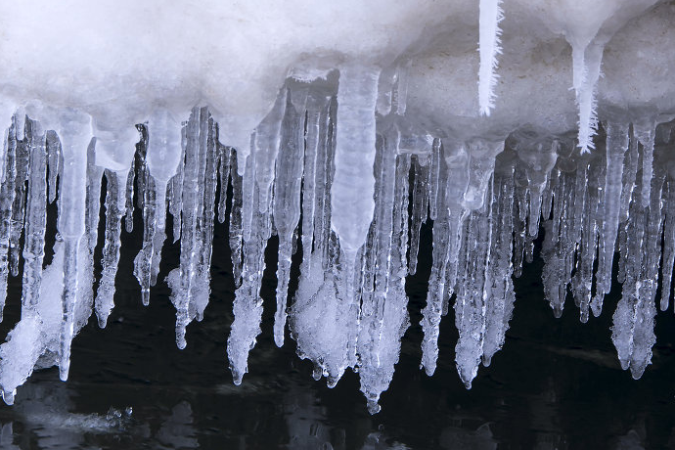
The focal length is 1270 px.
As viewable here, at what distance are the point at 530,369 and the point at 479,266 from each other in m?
1.20

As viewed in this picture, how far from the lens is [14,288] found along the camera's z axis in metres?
6.42

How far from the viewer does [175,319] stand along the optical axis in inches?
238

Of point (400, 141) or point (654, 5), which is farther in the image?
point (400, 141)

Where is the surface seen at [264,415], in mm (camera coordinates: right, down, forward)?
(-285, 744, 4973)

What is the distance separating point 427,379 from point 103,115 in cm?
245

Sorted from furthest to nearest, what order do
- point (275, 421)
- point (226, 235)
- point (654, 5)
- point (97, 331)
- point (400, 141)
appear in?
point (226, 235), point (97, 331), point (275, 421), point (400, 141), point (654, 5)

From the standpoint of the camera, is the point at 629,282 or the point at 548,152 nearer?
the point at 548,152

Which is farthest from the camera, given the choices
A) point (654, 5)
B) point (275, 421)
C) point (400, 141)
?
point (275, 421)

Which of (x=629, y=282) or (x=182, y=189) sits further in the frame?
(x=629, y=282)

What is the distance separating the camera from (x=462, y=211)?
4158 mm

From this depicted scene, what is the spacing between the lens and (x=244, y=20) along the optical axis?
331cm

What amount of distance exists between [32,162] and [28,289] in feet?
1.42

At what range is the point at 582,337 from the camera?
20.6ft

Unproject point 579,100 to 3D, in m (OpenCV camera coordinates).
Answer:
(0.66, -0.34, 3.43)

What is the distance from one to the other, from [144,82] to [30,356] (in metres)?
1.61

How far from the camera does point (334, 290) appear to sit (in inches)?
207

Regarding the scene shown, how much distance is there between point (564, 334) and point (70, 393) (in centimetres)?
257

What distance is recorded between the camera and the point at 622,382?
5681 millimetres

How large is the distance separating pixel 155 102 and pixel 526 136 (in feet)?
4.55

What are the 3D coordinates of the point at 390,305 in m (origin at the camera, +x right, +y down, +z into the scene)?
(0.20, 0.30, 4.74)

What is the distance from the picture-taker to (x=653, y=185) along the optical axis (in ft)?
15.7

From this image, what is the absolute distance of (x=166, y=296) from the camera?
6.57 meters
